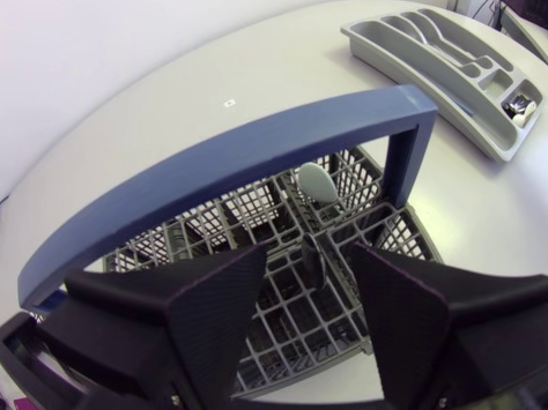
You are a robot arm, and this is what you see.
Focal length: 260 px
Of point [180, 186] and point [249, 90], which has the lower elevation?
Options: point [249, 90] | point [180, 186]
point [249, 90]

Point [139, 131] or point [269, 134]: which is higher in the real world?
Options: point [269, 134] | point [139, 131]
point [269, 134]

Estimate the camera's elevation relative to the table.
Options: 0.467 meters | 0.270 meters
0.270 meters

